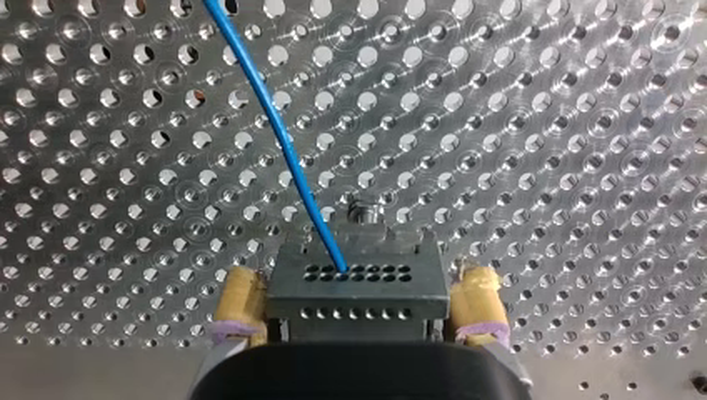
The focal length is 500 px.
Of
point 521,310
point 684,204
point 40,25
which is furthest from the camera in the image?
point 521,310

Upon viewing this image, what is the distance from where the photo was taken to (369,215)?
0.256 metres

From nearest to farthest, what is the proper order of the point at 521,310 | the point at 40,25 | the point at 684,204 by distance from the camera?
the point at 40,25 < the point at 684,204 < the point at 521,310

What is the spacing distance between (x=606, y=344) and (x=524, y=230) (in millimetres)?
98

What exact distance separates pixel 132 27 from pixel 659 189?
260 millimetres

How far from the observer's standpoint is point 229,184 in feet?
0.836

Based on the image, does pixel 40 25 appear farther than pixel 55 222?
No

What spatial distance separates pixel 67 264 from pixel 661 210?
31.8 centimetres

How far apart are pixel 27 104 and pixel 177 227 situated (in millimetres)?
89

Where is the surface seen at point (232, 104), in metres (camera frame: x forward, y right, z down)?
(0.235, -0.058, -0.051)

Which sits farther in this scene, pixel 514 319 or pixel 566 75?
pixel 514 319

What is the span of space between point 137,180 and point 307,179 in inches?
3.39

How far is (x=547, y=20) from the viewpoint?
0.215m

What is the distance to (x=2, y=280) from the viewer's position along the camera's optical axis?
0.940 feet

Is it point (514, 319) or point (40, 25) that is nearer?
point (40, 25)

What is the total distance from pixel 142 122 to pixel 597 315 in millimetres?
266

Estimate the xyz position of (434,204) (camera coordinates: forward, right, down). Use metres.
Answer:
(0.258, 0.041, -0.005)

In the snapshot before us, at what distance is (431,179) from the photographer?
0.826 ft

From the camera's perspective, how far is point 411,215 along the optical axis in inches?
10.31

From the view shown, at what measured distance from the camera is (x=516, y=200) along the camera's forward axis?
256 millimetres

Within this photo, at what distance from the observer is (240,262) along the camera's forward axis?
11.05 inches

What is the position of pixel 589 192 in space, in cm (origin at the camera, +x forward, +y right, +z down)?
(25.3, 11.7, -1.1)

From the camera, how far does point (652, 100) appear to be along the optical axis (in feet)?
0.755
